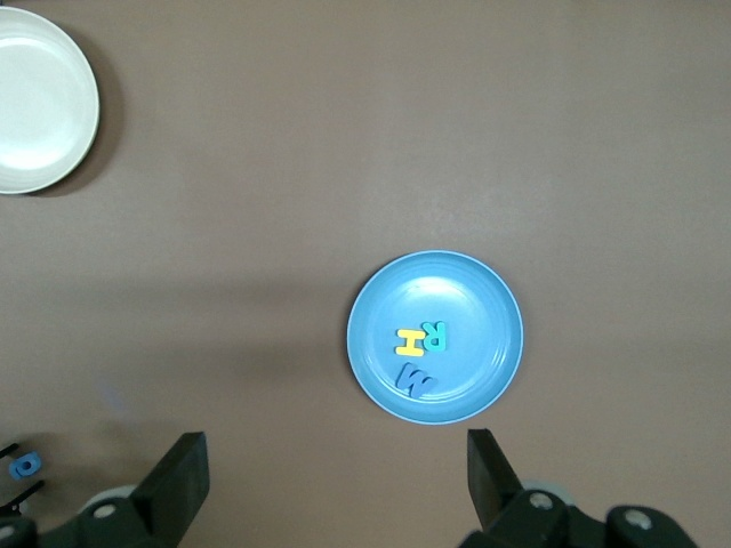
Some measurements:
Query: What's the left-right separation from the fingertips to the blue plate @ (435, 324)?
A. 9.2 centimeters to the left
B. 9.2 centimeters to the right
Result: B
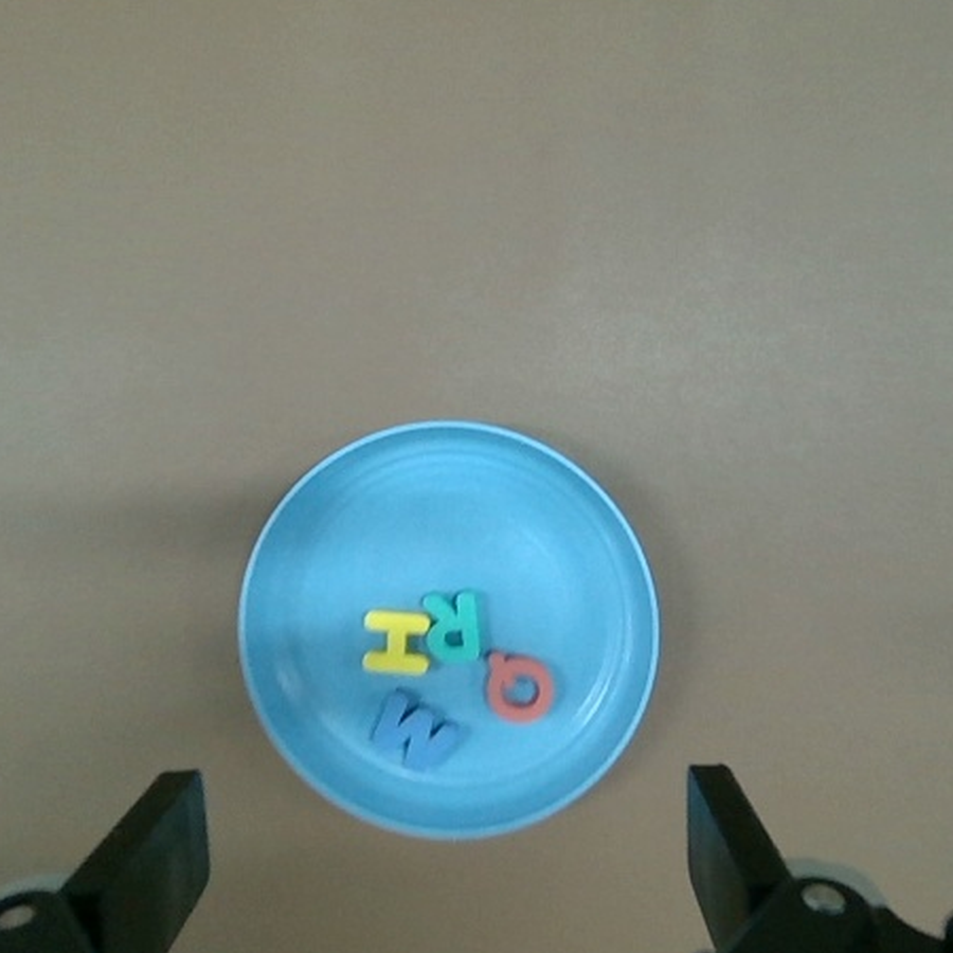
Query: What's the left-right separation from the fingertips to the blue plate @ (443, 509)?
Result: 1.5 centimeters to the left
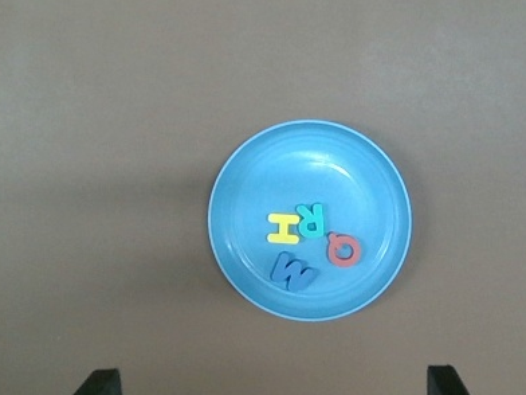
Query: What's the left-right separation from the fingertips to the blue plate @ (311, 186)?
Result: 1.6 centimeters to the right
